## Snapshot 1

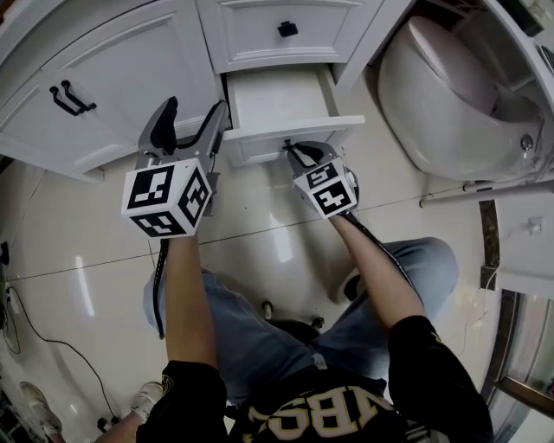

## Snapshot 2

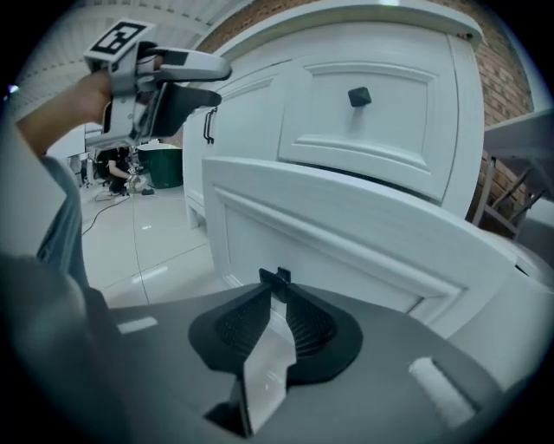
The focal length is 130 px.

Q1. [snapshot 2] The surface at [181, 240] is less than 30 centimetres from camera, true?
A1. no

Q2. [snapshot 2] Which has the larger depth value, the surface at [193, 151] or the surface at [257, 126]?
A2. the surface at [193, 151]

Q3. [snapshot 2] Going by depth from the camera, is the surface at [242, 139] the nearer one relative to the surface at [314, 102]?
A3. no

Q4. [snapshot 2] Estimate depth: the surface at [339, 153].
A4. 17.7 centimetres

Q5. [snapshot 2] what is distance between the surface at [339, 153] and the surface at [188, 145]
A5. 66.2 centimetres

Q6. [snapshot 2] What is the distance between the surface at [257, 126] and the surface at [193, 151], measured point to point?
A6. 40.3 centimetres

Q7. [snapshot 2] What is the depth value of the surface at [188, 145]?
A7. 49.9 centimetres

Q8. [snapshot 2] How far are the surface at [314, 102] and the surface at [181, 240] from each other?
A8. 82.7 centimetres

